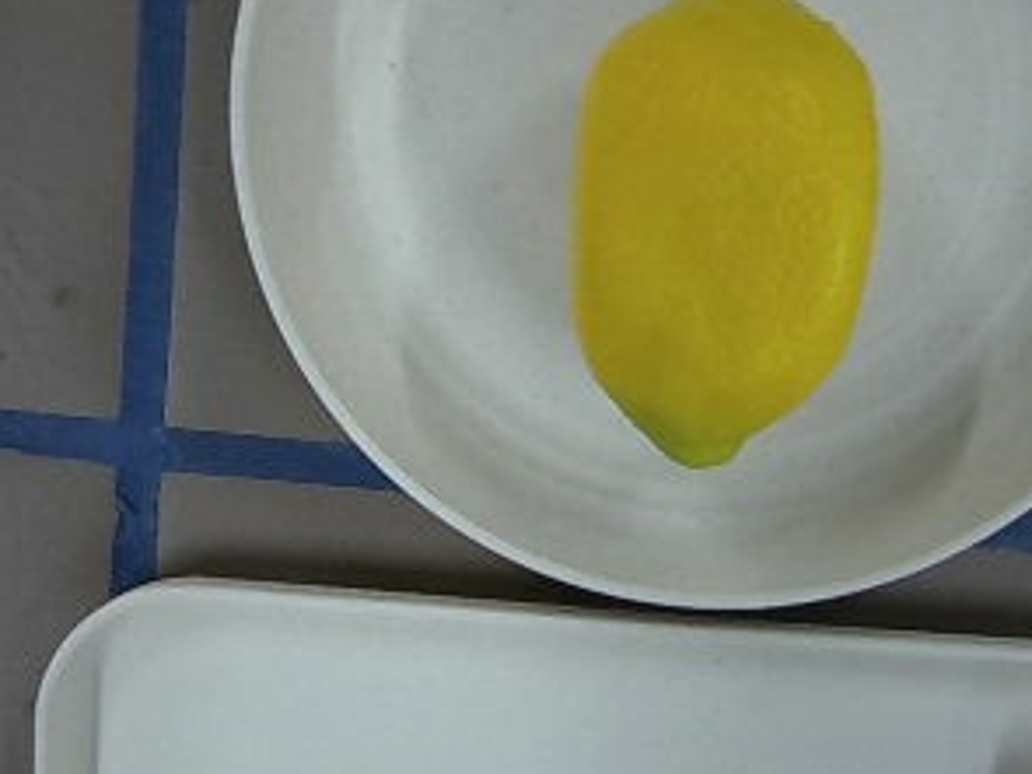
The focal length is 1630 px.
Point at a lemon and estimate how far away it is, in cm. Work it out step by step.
Pixel: (729, 148)
Edge pixels: (580, 205), (873, 219)
Size in the image = √((873 − 580)² + (219 − 205)²) = 293 px
Physical size ≈ 5.2 cm
Distance = focal length × physical size ÷ size in the image = 1630 × 5.2 ÷ 293 = 28.9 cm
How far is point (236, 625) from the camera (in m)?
0.360
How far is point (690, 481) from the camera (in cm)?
35.1
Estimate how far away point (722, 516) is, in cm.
34.9
